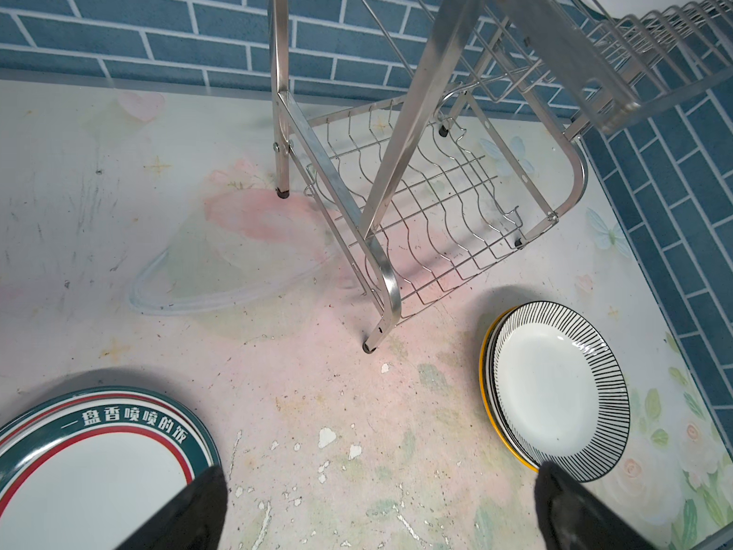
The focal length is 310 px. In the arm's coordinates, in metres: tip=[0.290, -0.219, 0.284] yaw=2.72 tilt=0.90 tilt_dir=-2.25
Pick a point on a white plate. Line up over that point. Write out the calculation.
White plate: pixel (74, 474)
Where the gripper would land: (302, 439)
Offset right in the image ≈ -0.190 m
Offset up in the image ≈ -0.024 m
Image right, in the arm's axes = (cos(yaw), sin(yaw)) = (cos(2.72), sin(2.72)) = (-0.912, 0.409)
Image up, in the arm's axes = (-sin(yaw), cos(yaw)) = (-0.409, -0.912)
Move = offset right × image right + offset up × image up = -0.190 × (-0.912, 0.409) + (-0.024) × (-0.409, -0.912) = (0.183, -0.056) m
Goal = tip + move = (0.290, -0.219) + (0.183, -0.056) = (0.473, -0.275) m
Length of the move = √(0.183² + (-0.056)²) = 0.191 m
Lined up before the move (within 0.02 m)? 0.191 ≥ 0.02, so no
